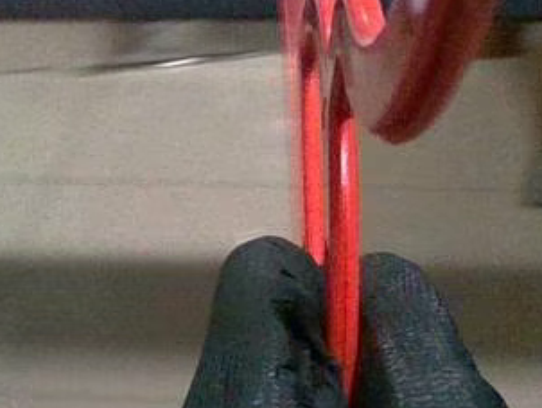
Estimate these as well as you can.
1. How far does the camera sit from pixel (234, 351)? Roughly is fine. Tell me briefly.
Pixel (234, 351) is at a depth of 7 cm.
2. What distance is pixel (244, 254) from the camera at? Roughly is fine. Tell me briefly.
The camera is separated from pixel (244, 254) by 8 cm.
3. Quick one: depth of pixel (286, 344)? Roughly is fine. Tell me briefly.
The range from the camera to pixel (286, 344) is 7 cm.
